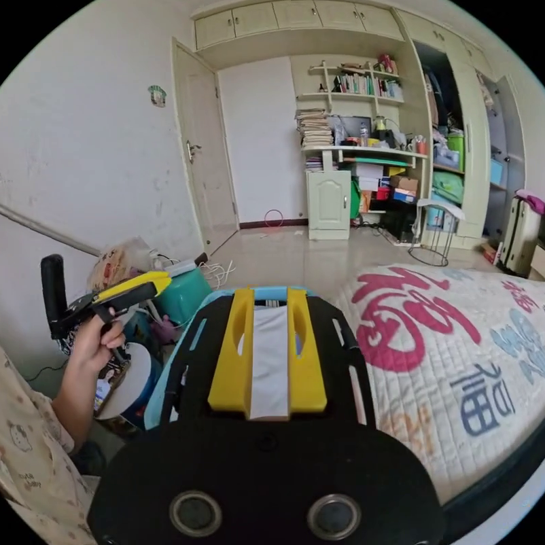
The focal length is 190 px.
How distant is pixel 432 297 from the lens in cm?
35.9

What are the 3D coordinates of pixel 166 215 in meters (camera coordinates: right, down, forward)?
(-1.294, -0.737, 2.134)

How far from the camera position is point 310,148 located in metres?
2.738

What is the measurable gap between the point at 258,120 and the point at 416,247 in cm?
382.1

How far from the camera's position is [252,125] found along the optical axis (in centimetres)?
337.3

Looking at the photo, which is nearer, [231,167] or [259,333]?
[259,333]

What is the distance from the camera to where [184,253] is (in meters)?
2.495

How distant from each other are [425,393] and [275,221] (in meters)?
4.315

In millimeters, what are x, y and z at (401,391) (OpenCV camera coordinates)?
(248, 217, 272)

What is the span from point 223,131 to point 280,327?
430.5 centimetres

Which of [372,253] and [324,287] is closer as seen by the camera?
[324,287]

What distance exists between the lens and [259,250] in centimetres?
324.2

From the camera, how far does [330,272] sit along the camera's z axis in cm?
233.7

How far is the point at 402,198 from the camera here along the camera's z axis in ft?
9.142

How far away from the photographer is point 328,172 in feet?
9.379

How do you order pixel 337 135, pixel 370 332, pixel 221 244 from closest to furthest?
pixel 370 332 < pixel 337 135 < pixel 221 244

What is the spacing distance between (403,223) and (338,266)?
1.565 m

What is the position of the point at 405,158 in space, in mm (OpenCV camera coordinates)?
(2302, -2037, 2602)

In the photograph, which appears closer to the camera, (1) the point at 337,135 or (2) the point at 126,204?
(2) the point at 126,204

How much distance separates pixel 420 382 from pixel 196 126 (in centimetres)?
373.1

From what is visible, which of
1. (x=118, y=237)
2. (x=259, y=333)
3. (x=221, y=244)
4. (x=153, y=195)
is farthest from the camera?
(x=221, y=244)

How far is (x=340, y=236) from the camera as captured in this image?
11.019ft

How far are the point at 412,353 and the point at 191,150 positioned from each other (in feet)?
10.932
